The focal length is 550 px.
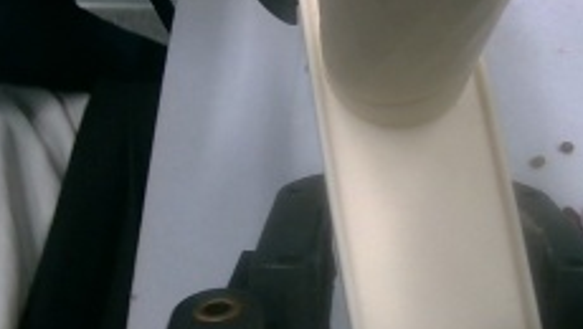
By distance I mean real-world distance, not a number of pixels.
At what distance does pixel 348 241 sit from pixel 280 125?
151 millimetres

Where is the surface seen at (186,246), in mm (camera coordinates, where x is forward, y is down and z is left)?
(197, 29, 36)

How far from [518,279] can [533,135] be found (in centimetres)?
16.4

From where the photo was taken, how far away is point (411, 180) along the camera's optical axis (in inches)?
3.26

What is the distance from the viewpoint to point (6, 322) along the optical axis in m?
0.208

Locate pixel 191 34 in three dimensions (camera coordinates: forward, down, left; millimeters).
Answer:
(264, -59, 44)

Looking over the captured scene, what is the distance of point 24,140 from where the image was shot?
0.277 m

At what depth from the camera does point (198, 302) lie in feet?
0.240

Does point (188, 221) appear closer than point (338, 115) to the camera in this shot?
No

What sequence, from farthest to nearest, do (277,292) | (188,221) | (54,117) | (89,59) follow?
(89,59), (54,117), (188,221), (277,292)

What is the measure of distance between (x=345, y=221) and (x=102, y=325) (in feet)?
0.540

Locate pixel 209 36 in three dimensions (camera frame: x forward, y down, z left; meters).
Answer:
(0.262, -0.057, 0.036)

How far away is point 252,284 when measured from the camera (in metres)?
0.077

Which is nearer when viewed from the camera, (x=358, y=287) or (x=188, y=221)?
(x=358, y=287)

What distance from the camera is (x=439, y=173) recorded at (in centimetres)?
8.3

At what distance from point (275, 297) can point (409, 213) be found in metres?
0.023

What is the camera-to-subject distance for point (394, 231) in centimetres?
8.0

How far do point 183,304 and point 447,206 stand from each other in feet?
0.131

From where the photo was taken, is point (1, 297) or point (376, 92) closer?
point (376, 92)

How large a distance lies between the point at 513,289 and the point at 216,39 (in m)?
0.212

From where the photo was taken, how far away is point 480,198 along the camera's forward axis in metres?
0.080

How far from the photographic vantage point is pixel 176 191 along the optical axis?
21.1 cm

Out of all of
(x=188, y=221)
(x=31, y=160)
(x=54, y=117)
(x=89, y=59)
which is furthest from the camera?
(x=89, y=59)
